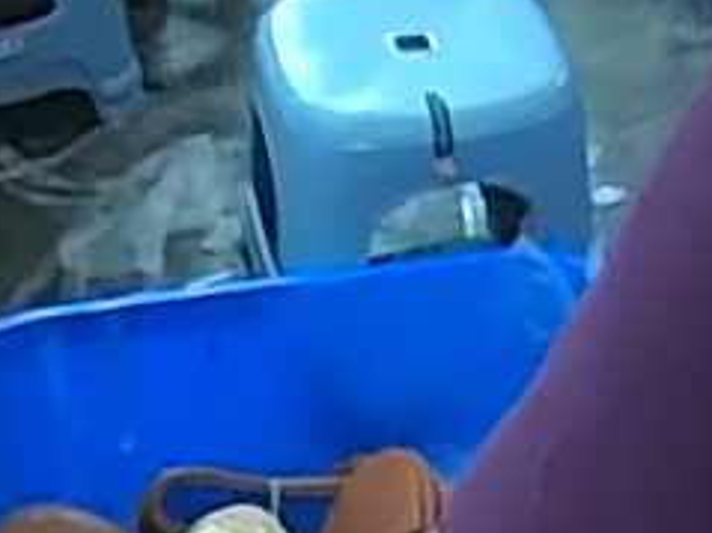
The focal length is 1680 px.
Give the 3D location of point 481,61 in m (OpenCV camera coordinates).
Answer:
(0.106, -0.174, 1.414)

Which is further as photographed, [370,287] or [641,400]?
[370,287]

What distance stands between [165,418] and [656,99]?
835mm

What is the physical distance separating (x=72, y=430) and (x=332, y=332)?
216 mm

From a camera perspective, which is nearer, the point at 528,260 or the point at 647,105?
the point at 528,260

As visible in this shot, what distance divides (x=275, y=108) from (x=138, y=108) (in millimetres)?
535

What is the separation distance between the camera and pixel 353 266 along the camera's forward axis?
142.3 cm

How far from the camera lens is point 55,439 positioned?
1.334 meters

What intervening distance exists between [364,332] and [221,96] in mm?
581

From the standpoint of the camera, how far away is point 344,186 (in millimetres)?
1363

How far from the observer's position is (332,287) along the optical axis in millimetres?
1402

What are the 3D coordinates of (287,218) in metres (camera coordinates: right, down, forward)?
(-0.055, -0.039, 1.368)

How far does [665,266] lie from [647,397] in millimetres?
24

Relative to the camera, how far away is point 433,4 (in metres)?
1.496

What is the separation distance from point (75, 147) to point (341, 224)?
0.553 metres

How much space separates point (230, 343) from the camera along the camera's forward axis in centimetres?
136.6

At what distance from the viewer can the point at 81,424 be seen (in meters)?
1.340

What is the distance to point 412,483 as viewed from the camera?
46.71 inches

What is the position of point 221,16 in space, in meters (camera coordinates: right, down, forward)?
(-0.160, -0.300, 2.018)

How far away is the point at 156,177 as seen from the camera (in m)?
1.802

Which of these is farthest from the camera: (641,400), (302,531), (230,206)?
(230,206)

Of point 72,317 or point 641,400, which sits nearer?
point 641,400

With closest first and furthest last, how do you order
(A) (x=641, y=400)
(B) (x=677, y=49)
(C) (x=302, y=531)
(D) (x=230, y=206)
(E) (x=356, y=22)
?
(A) (x=641, y=400) < (C) (x=302, y=531) < (E) (x=356, y=22) < (D) (x=230, y=206) < (B) (x=677, y=49)
